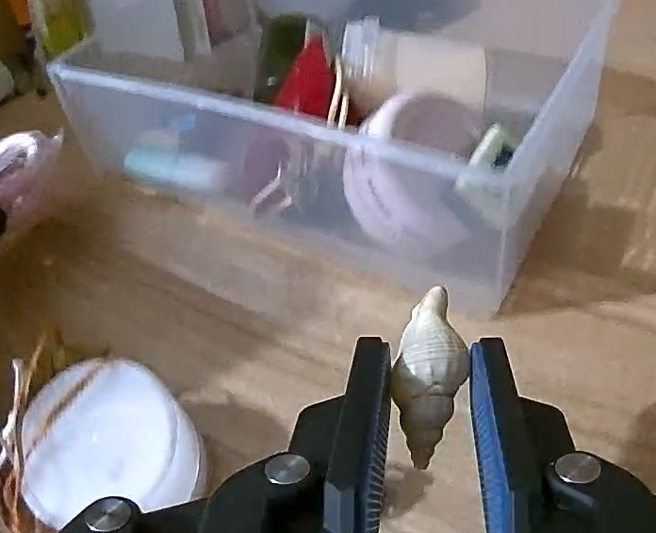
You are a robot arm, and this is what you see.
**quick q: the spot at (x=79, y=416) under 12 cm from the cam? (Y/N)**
N

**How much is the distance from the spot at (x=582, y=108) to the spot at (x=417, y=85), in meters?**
0.083

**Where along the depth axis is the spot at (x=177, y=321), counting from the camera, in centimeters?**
24.6

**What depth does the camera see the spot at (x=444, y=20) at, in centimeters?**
30.6

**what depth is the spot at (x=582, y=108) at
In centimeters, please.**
24.9

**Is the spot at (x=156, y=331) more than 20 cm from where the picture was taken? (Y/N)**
Y

